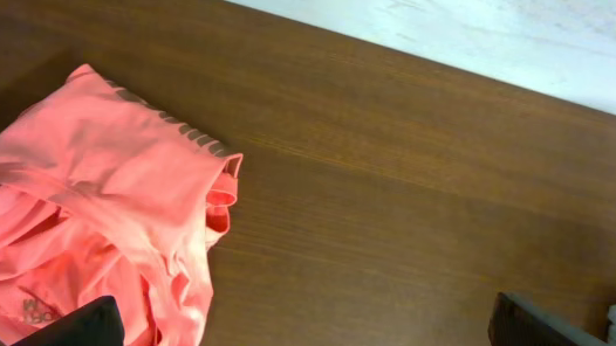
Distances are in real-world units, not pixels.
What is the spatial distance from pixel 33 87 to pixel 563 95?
1.889 feet

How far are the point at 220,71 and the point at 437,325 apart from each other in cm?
34.0

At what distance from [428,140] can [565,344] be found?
0.368 metres

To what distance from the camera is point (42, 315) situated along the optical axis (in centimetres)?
28.0

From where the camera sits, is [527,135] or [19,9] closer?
[19,9]

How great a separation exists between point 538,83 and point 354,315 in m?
0.341

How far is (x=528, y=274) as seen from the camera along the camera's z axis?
0.416 m

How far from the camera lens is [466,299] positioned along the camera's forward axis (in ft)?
1.298

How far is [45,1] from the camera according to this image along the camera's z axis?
1.196 feet

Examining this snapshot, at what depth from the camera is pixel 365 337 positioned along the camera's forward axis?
368 millimetres

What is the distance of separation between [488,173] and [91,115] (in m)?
0.403

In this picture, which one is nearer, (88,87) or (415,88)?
(88,87)

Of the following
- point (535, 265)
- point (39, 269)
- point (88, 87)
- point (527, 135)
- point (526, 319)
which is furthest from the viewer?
point (527, 135)

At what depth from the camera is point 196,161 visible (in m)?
0.313

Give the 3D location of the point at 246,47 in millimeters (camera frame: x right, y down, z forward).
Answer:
(-64, -131, 397)

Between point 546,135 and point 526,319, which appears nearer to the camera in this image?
point 526,319

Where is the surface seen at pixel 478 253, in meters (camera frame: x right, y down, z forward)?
(0.185, 0.087, 0.408)

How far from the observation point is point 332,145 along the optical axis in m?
0.397

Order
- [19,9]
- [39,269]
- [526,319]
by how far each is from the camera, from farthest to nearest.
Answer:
[19,9]
[39,269]
[526,319]

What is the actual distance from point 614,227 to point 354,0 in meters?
0.406

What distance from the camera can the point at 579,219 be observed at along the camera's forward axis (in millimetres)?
442

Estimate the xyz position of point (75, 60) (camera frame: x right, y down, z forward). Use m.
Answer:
(-0.220, -0.107, 0.360)

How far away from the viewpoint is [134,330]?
0.297 meters
